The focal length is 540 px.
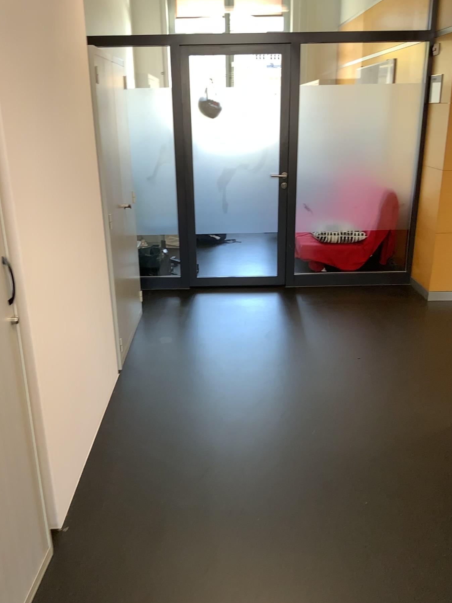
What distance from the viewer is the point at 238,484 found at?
2.39 m

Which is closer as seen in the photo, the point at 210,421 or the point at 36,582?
the point at 36,582

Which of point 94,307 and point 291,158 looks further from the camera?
point 291,158

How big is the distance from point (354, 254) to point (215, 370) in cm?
207

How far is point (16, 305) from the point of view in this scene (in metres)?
1.69

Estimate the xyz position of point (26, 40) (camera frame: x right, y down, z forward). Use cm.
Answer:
(-69, -91, 184)

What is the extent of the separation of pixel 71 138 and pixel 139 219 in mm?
2312

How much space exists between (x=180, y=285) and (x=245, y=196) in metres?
0.98

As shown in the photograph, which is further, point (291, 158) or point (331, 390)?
point (291, 158)

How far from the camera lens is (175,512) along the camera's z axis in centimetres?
222

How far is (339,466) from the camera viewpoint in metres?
2.49

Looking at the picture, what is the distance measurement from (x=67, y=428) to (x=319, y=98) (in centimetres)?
347

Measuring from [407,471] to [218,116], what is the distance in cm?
326

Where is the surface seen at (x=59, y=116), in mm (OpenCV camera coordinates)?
(-706, -785, 2254)

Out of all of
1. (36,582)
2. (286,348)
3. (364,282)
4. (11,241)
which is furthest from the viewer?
(364,282)

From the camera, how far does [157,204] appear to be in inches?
188

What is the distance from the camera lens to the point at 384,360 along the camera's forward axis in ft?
11.5

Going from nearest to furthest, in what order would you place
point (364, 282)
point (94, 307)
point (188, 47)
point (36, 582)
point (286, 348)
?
point (36, 582), point (94, 307), point (286, 348), point (188, 47), point (364, 282)

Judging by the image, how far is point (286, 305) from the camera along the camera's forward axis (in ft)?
14.7

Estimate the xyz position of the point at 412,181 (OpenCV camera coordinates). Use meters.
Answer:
(1.62, -1.04, 4.64)

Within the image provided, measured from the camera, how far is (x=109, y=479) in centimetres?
242

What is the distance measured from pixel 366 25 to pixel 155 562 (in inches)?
178

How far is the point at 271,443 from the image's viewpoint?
8.74 ft
